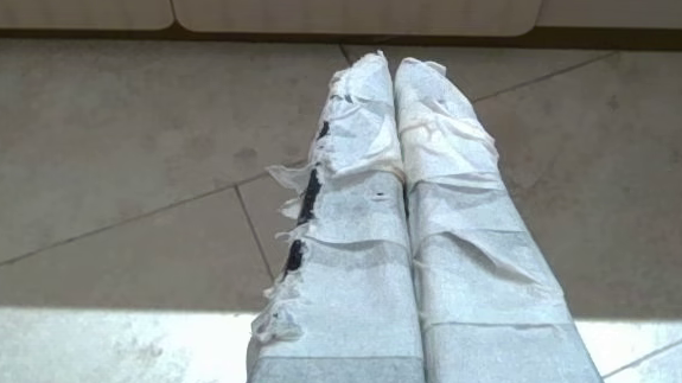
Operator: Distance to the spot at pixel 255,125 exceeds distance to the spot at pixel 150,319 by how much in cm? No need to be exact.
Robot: 13 cm
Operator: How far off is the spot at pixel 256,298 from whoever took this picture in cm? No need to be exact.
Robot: 78 cm
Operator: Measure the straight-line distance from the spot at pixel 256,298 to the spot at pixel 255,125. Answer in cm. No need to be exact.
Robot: 23 cm
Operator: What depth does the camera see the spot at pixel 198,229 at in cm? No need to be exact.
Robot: 84 cm
